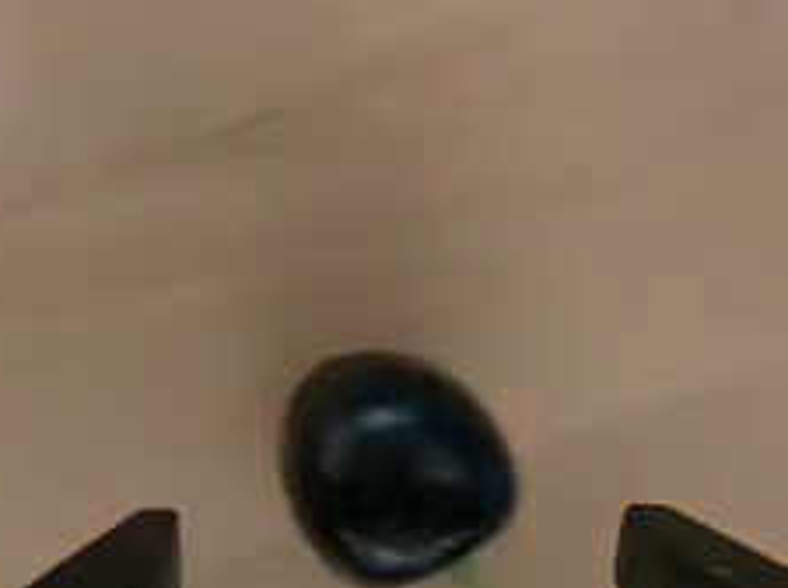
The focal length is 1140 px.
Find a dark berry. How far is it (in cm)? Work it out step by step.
Location: (401, 460)
Endpoints: (339, 358), (444, 568)
Size in pixels = √((444 − 339)² + (568 − 358)²) = 235 px
True size ≈ 2.5 cm
Distance from the camera = focal length × true size / size in pixels = 1140 × 2.5 / 235 = 12.1 cm
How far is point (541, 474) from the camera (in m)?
0.138
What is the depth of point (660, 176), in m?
0.129
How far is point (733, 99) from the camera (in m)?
0.128
